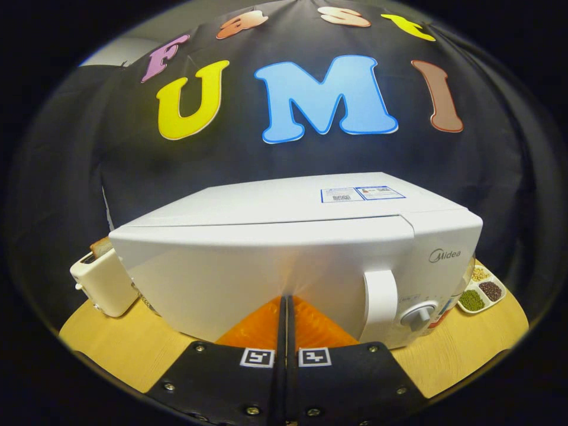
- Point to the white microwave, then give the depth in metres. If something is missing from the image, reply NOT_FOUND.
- column 287, row 249, 0.119 m
